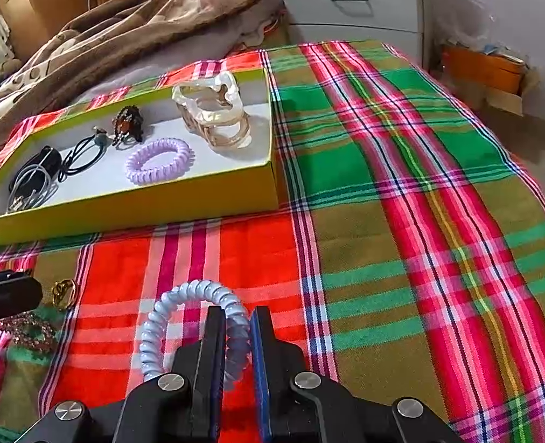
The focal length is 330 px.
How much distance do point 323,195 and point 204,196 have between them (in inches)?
2.71

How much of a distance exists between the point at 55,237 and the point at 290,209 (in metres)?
0.168

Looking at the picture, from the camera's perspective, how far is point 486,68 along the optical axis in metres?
0.798

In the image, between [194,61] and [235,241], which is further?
[194,61]

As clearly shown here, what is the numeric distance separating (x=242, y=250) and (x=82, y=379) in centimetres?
10.8

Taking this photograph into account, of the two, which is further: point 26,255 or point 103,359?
point 26,255

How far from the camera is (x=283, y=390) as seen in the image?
75mm

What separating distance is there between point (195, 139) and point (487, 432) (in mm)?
269

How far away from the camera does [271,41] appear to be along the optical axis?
0.852 m

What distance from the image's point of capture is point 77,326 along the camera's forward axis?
0.153 meters

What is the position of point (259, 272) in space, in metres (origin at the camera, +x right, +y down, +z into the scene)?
(-0.006, 0.025, 0.164)

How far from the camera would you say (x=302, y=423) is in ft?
0.217

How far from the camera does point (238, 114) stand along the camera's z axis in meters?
0.218

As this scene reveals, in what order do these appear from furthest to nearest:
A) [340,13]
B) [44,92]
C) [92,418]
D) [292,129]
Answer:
[340,13] > [44,92] > [292,129] > [92,418]

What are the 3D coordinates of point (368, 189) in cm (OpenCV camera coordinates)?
(5.7, -1.9, 19.3)

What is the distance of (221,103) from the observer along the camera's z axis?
0.241 metres

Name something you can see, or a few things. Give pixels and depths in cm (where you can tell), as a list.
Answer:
- yellow-green tray (130, 216): 19.0 cm
- pale blue spiral hair tie (183, 303)

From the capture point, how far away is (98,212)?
0.185m
